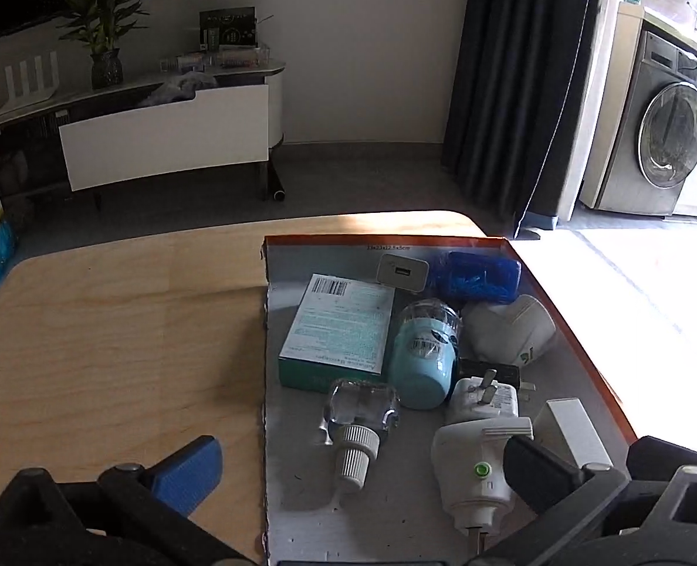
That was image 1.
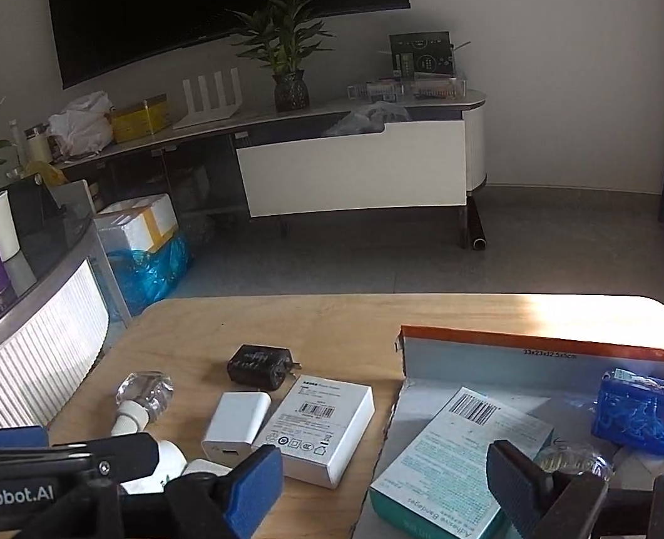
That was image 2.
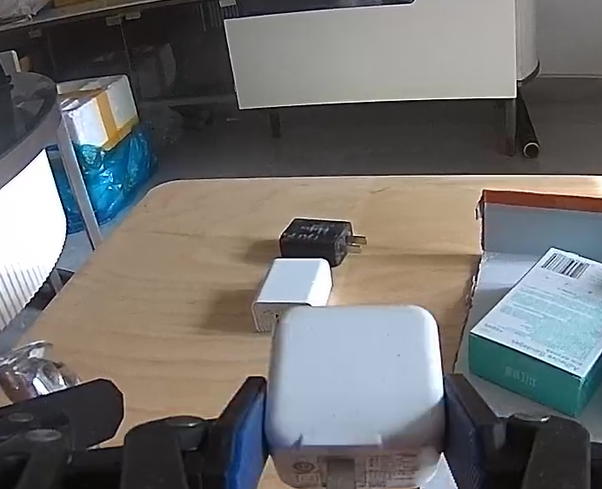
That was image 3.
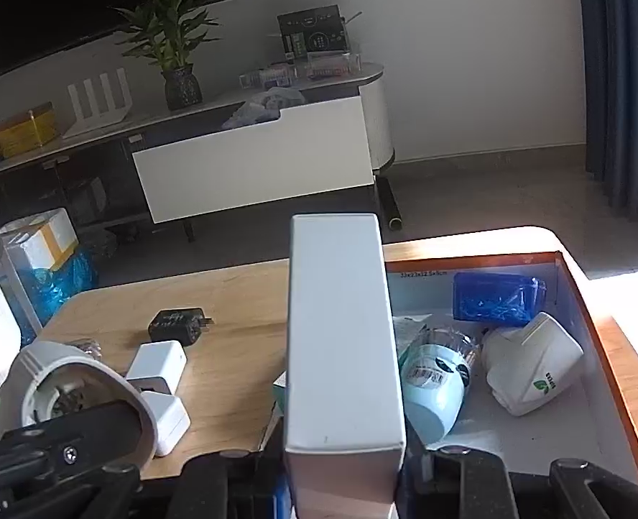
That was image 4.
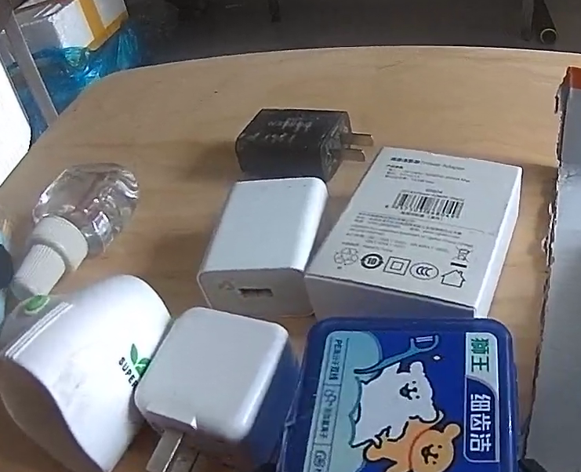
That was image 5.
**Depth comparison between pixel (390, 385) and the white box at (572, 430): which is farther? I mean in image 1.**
pixel (390, 385)

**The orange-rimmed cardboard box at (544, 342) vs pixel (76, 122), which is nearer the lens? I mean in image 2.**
orange-rimmed cardboard box at (544, 342)

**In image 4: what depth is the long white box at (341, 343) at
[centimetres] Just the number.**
10.7

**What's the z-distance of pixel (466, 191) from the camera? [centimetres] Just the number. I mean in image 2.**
117.3

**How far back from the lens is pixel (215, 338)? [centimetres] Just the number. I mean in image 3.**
41.8

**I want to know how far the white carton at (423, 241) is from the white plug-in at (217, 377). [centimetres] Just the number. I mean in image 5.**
7.9

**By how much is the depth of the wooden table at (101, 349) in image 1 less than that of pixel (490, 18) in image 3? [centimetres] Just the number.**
84.1

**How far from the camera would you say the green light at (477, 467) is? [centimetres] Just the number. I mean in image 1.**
20.8

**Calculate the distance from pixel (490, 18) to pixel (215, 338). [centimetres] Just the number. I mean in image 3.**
98.9

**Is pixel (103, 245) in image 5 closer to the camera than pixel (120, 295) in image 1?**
Yep

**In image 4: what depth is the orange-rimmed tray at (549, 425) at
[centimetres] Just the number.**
30.3

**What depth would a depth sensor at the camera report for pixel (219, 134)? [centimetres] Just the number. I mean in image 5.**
31.8

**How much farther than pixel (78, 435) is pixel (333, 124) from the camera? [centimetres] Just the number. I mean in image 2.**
87.6

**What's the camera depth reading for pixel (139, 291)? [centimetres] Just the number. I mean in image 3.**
47.9

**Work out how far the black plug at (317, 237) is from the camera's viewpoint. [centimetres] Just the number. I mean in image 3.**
46.5

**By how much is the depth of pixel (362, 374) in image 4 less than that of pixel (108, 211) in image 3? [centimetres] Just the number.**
132.5

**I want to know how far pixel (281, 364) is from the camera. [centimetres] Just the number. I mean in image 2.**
37.5

